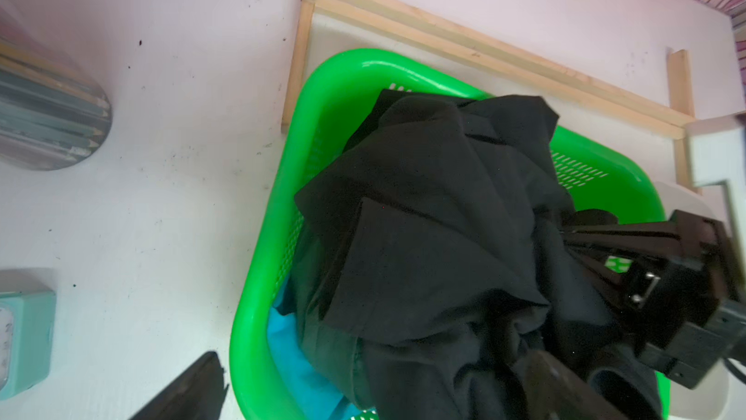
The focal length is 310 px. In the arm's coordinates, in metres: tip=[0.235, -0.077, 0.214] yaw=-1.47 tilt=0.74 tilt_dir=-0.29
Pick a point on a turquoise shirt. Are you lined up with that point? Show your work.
Turquoise shirt: at (305, 367)
Where the gripper would land if it went straight down: (321, 321)
Offset right in the picture ≈ -0.005 m
Offset up in the picture ≈ -0.030 m
Picture right, in the arm's axes = (cos(yaw), sin(yaw)) = (cos(-1.47), sin(-1.47)) = (0.101, -0.995)
Picture up, in the arm's axes = (-sin(yaw), cos(yaw)) = (0.995, 0.101)
Move = offset right × picture right + offset up × picture up = -0.005 × (0.101, -0.995) + (-0.030) × (0.995, 0.101) = (-0.030, 0.002) m
Goal = tip + move = (0.235, -0.077) + (-0.030, 0.002) = (0.205, -0.075) m
Distance to move = √((-0.030)² + 0.002²) = 0.030 m
Lined up (within 0.02 m)? 0.030 ≥ 0.02, so no
